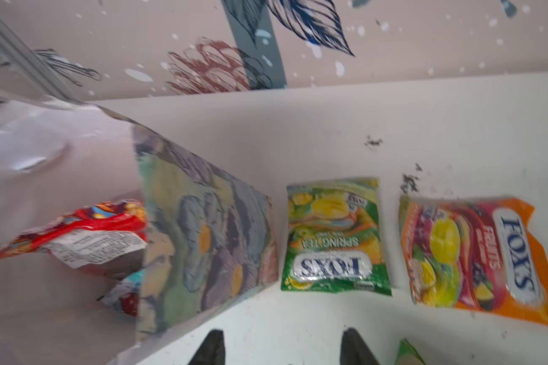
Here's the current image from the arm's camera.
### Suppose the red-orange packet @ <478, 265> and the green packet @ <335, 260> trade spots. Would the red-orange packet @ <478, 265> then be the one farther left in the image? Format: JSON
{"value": "yes"}

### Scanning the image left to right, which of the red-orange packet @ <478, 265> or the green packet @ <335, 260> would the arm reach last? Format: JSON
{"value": "the red-orange packet"}

